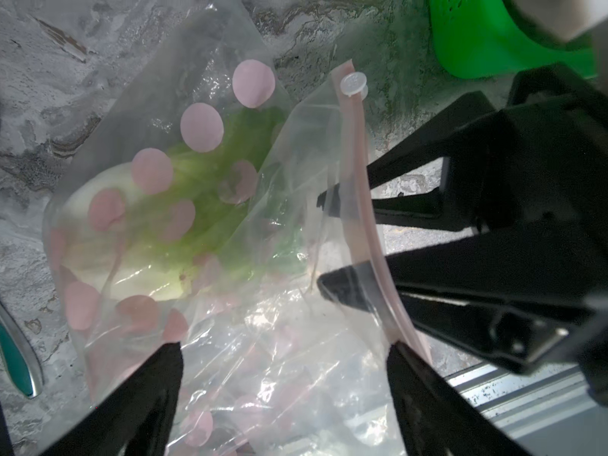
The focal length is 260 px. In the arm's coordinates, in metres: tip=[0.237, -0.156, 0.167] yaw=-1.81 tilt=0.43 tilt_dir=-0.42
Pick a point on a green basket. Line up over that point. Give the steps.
Green basket: pixel (488, 41)
Where the gripper would land: (274, 261)
Gap right in the picture ~ 0.148 m
Gap up in the picture ~ 0.158 m
Picture right, in the arm's axes = (cos(yaw), sin(yaw)) = (cos(-1.81), sin(-1.81)) = (-0.237, -0.972)
Picture up, in the arm's axes = (-sin(yaw), cos(yaw)) = (0.972, -0.237)
Move = gap right * picture right + gap up * picture up = 0.148 * (-0.237, -0.972) + 0.158 * (0.972, -0.237) = (0.118, -0.181) m
Target = tip + move = (0.237, -0.156) + (0.118, -0.181) = (0.355, -0.337) m
Distance to move = sqrt(0.118**2 + (-0.181)**2) = 0.216 m
Lined up to begin with (within 0.02 m)? 0.216 >= 0.02, so no
